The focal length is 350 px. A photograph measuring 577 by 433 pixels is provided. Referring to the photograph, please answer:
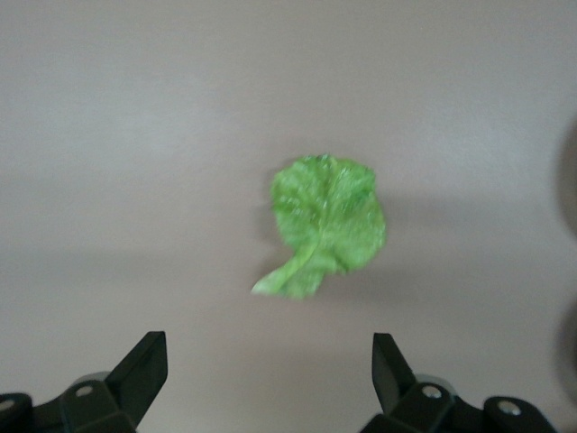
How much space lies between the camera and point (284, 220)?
1.159 ft

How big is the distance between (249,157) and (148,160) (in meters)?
0.102

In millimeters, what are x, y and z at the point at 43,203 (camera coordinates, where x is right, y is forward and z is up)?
(-253, 353, 17)

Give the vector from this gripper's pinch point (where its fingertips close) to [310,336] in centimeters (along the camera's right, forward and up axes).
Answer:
(3.2, 22.7, -6.8)

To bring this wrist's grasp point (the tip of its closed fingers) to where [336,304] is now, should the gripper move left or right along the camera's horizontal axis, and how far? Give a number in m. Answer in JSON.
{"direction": "right", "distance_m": 0.060}

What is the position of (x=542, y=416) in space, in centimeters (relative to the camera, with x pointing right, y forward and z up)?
(6.7, 9.3, -5.3)

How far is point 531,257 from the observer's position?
0.387 m

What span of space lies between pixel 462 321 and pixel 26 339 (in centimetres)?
48.3

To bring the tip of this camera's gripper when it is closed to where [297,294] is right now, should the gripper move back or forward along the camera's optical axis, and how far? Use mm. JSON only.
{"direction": "forward", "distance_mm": 211}

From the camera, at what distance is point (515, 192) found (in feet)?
1.228

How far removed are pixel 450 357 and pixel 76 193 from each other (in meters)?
0.448

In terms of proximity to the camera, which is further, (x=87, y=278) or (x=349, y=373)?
(x=349, y=373)

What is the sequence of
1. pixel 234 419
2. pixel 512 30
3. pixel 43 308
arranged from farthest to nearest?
pixel 234 419 > pixel 43 308 > pixel 512 30

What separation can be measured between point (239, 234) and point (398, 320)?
20.3cm

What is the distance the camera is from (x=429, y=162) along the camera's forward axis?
0.365 metres

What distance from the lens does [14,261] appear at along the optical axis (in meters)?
0.362

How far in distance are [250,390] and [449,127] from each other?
1.184 ft

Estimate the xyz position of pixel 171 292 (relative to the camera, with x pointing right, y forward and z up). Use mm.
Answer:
(-129, 375, -78)

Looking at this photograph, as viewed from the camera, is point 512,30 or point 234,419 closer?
point 512,30

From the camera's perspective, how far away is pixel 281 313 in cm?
38.5

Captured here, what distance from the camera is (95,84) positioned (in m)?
0.337

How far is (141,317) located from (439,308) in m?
0.330

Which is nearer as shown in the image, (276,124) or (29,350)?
(276,124)

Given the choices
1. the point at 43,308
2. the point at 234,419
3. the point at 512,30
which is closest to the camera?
the point at 512,30

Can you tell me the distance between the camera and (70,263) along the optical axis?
1.197 feet

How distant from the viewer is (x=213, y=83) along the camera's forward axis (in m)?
0.342

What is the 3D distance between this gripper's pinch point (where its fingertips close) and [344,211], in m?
0.215
